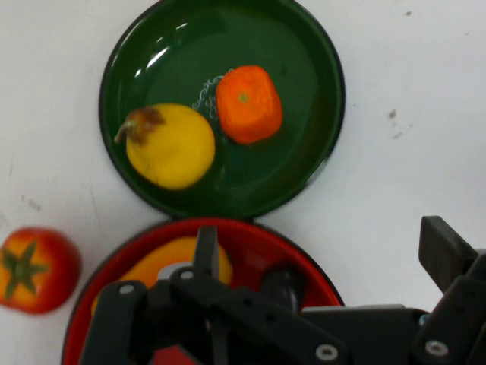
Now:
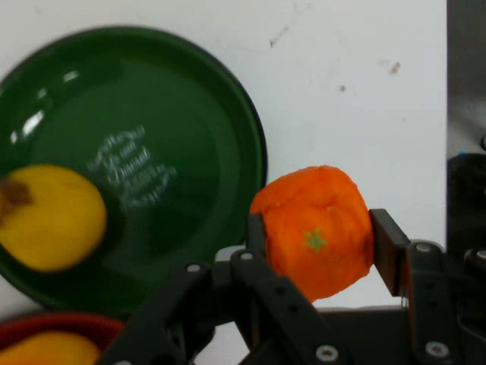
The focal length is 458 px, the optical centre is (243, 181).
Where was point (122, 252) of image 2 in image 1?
[229, 174]
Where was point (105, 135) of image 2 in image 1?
[204, 80]
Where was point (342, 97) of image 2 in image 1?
[408, 20]
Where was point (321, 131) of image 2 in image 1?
[392, 54]
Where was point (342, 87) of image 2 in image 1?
[408, 12]
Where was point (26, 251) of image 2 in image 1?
[160, 166]
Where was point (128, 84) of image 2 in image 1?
[218, 34]
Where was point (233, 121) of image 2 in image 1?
[312, 52]
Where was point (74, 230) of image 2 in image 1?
[195, 148]
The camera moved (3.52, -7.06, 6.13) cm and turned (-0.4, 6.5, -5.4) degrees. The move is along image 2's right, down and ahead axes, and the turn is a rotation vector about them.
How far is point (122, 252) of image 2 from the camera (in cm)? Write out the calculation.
Same point in image 1: (229, 174)
Lens distortion: small
With the camera's turn undone = (229, 174) rotated by (0.4, -6.5, 5.4) degrees = (178, 167)
Disparity in y = 167 − 252 = -85 px
Pixels from centre = 167 − 181 = -14 px
Depth = (focal length × move down − pixels from centre × move ahead) / disparity = (458 × (-7.06) − (-14) × 6.13) / (-85) = (-3233.48 − (-85.82)) / (-85) = -3147.66 / (-85) = 37.0 cm
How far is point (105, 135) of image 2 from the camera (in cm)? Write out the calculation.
Same point in image 1: (204, 80)
Lens distortion: small
With the camera's turn undone = (204, 80) rotated by (0.4, -6.5, 5.4) degrees = (161, 69)
Disparity in y = 69 − 135 = -66 px
Pixels from centre = 69 − 181 = -112 px
Depth = (focal length × move down − pixels from centre × move ahead) / disparity = (458 × (-7.06) − (-112) × 6.13) / (-66) = (-3233.48 − (-686.56)) / (-66) = -2546.92 / (-66) = 38.6 cm
